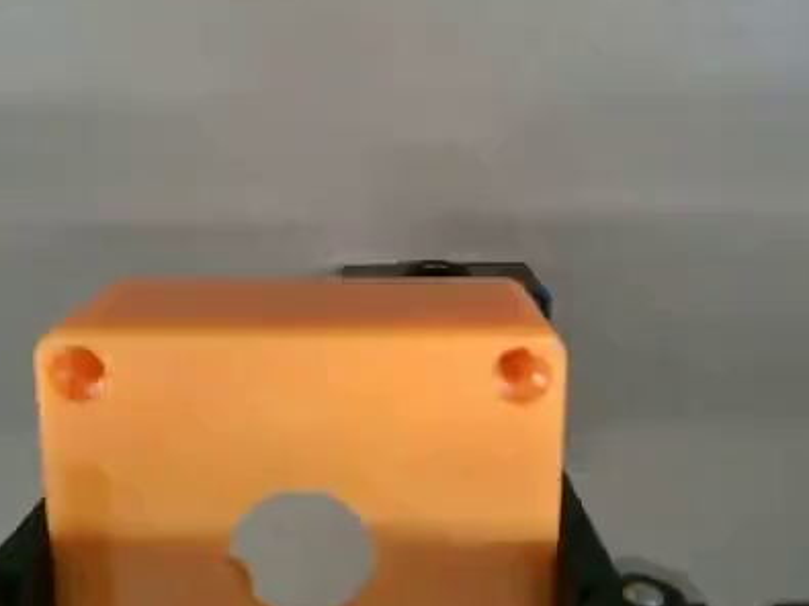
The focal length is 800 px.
Input: In which lateral direction, left or right, does the orange box at (193,398) sit relative to the gripper?
Output: left
Input: How far do you have to raise or lower the gripper, in its own frame, to point straight at the orange box at (193,398), in mm?
Output: up by 31 millimetres
